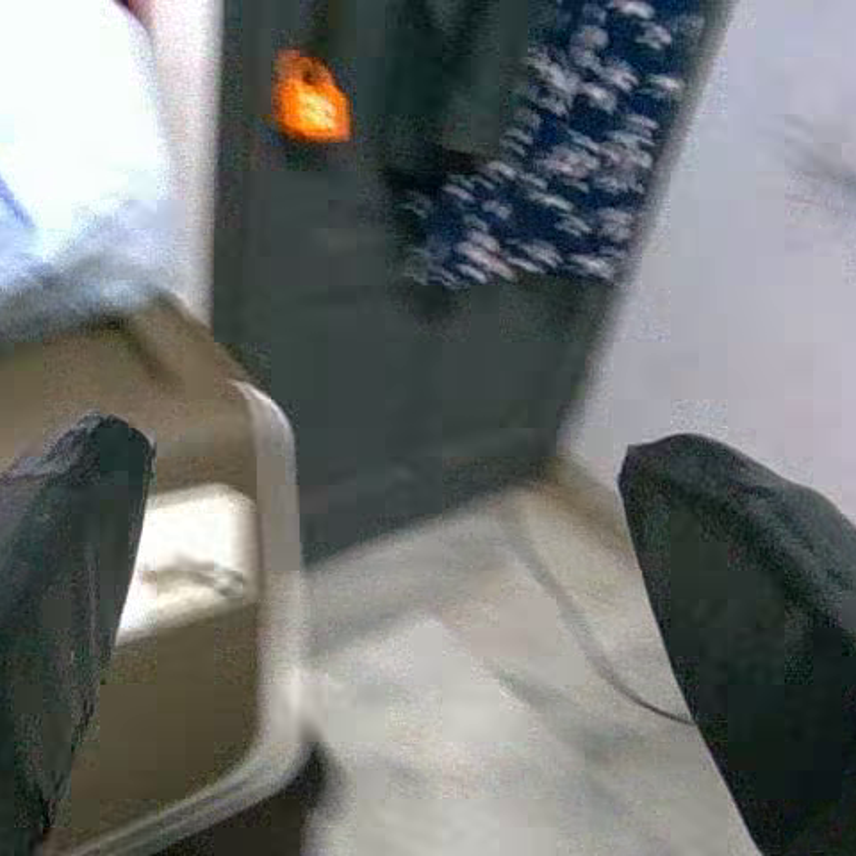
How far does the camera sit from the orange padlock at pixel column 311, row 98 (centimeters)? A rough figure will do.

76cm

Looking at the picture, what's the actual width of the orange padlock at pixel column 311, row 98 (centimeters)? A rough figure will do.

8cm

